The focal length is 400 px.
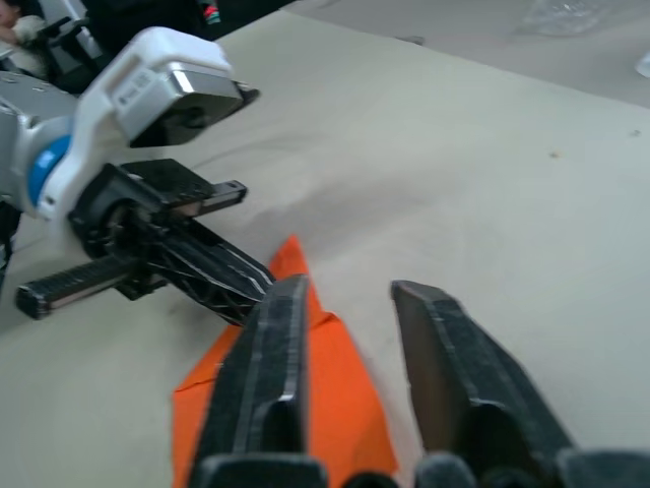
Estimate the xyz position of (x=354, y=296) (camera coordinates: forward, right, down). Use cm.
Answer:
(18.0, 1.2, 2.4)

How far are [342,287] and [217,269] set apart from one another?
2.25 inches

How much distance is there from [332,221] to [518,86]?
157 mm

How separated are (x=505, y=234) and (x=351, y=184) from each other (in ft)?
0.310

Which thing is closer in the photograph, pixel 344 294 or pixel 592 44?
pixel 344 294

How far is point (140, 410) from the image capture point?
0.583ft

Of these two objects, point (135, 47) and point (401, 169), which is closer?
point (135, 47)

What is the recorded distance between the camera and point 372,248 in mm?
198

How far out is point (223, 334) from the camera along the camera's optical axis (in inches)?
7.67

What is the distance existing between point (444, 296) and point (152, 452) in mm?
145

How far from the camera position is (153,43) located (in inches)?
5.62

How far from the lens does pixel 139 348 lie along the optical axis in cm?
20.3

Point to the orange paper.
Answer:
[334,416]

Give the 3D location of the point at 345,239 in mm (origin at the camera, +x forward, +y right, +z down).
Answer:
(208, 9, -1)

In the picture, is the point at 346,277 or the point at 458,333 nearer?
the point at 458,333

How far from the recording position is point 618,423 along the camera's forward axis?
0.387 feet

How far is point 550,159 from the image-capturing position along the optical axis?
0.677 feet

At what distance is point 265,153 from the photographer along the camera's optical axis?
11.69 inches
